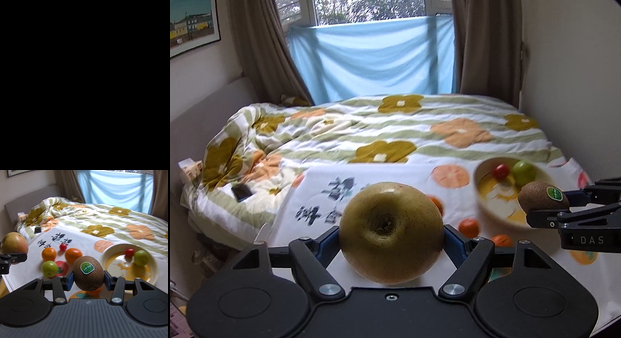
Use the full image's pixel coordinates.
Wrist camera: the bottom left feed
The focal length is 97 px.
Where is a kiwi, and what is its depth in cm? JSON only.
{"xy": [88, 273], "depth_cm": 11.7}
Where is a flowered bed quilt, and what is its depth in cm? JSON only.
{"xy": [112, 219], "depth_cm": 96.4}
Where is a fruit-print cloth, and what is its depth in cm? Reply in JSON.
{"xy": [84, 239], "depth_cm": 43.2}
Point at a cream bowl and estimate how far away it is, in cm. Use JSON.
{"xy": [152, 260], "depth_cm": 27.6}
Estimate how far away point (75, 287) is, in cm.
26.5
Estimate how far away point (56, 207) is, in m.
1.22
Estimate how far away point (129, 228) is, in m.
0.81
